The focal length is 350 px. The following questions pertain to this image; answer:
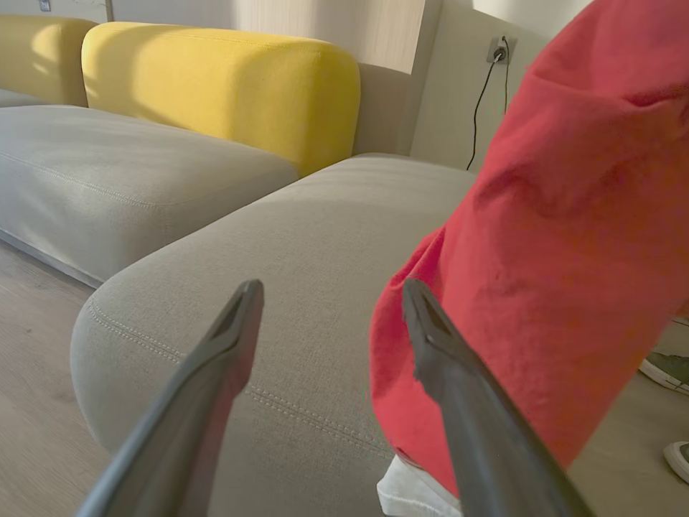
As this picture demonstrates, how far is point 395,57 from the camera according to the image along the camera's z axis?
3.778 ft

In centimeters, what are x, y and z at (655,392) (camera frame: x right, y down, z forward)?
(79.1, 34.2, 88.0)

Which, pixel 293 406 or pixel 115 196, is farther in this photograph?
pixel 115 196

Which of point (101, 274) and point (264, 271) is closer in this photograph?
point (264, 271)

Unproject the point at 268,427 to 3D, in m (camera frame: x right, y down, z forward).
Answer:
(-0.071, 0.157, 0.329)

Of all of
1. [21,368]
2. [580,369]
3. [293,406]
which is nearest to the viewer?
[580,369]

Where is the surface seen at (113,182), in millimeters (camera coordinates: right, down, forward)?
(-486, -159, 722)

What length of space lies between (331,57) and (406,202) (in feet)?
1.91

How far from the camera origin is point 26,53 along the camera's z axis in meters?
1.41

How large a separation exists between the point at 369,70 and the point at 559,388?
127.3 centimetres

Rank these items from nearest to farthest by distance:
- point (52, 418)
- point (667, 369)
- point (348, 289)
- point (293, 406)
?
point (293, 406), point (348, 289), point (52, 418), point (667, 369)

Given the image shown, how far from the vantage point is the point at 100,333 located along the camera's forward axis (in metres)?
0.40

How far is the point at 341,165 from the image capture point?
95.8 cm

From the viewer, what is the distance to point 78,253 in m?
0.79

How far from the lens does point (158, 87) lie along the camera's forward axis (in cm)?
119.8

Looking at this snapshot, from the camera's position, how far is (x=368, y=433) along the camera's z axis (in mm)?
316

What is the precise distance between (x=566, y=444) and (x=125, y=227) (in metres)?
0.78

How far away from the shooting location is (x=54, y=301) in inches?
34.49

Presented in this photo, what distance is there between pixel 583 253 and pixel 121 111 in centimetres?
162.3

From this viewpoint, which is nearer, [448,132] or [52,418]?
[52,418]

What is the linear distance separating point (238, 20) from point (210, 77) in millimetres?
385

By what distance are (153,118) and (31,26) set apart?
2.647 ft

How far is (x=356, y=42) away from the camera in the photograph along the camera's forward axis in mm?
1168
